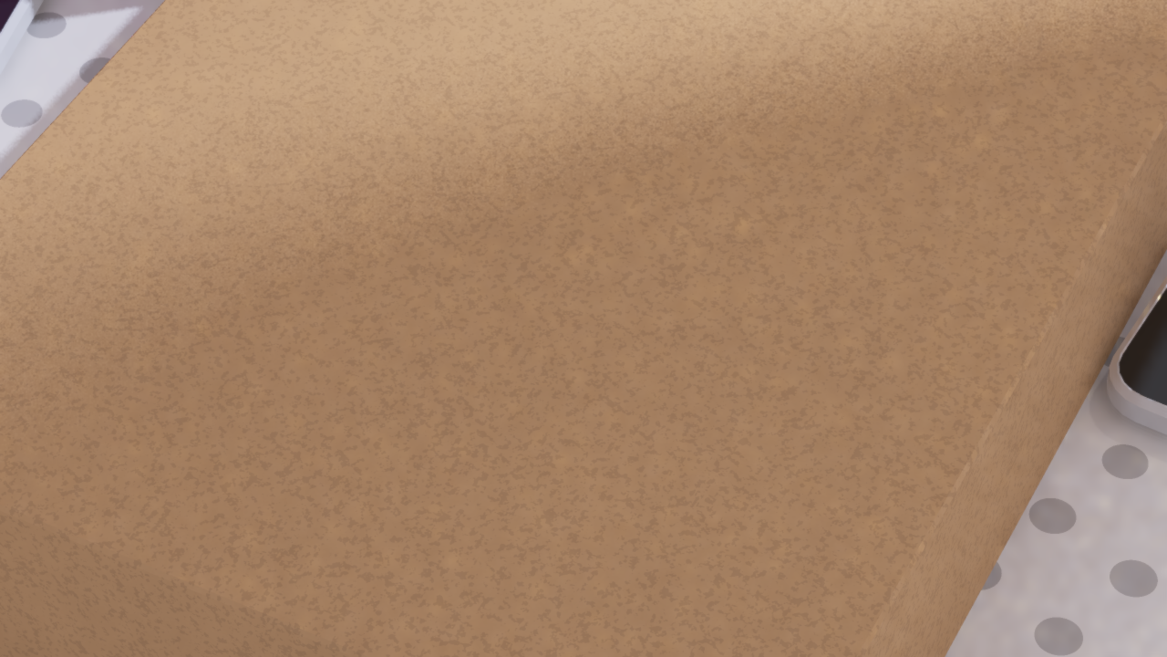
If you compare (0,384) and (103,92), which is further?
(103,92)

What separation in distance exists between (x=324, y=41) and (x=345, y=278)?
0.239 ft

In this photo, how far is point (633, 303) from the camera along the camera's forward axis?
2.067ft

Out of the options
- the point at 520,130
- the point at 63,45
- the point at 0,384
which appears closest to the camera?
the point at 0,384

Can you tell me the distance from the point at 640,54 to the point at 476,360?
96 millimetres

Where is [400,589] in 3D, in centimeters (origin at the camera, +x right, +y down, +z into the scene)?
(-3.4, 4.8, 58.0)

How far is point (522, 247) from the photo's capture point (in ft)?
2.10

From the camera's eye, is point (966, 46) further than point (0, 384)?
Yes

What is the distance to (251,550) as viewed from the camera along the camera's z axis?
587 mm

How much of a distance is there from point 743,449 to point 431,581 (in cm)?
6.7

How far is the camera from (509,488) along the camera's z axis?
59.7cm

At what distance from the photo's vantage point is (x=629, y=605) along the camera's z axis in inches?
22.71

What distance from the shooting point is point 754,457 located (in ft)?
1.97

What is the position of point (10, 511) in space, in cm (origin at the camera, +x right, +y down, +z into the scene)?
(-10.8, 3.4, 59.4)

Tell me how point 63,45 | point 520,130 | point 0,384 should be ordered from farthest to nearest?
point 63,45
point 520,130
point 0,384

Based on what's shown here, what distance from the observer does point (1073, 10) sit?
0.69m

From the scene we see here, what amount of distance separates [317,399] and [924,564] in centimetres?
12.2

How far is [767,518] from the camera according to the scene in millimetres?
591

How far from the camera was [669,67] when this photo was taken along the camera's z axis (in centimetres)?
67.8

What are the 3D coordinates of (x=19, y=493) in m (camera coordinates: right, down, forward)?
(-0.107, 0.031, 0.597)

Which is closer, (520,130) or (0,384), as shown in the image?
(0,384)

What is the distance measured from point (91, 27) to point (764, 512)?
266 mm

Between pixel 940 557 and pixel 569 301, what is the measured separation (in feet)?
0.30
